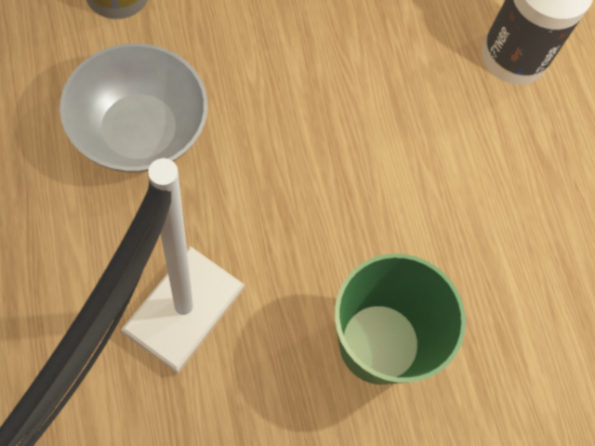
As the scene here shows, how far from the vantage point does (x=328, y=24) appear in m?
0.723

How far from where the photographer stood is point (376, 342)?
61.6 cm

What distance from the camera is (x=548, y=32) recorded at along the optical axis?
64.4 centimetres

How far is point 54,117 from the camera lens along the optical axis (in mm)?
666

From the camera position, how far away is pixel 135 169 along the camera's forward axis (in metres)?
0.614

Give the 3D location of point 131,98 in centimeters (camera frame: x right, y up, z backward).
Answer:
(-13.6, 10.2, -67.4)

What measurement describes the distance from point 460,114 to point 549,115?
3.12 inches

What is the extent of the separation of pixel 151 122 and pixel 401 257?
24.2 cm

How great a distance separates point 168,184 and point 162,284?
23.2 centimetres

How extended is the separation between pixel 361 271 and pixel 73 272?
22.0 centimetres

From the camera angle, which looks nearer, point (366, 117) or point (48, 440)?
point (48, 440)

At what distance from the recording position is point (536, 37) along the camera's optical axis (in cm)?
65.3

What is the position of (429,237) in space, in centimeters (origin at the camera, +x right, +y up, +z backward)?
(10.6, -1.2, -65.6)

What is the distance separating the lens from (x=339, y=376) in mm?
608

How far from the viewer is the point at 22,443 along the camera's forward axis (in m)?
0.456

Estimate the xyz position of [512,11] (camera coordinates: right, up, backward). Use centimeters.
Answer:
(17.1, 16.8, -65.2)

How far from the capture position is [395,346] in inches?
24.27

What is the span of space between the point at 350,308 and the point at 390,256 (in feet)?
0.197

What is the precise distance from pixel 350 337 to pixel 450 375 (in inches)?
3.16
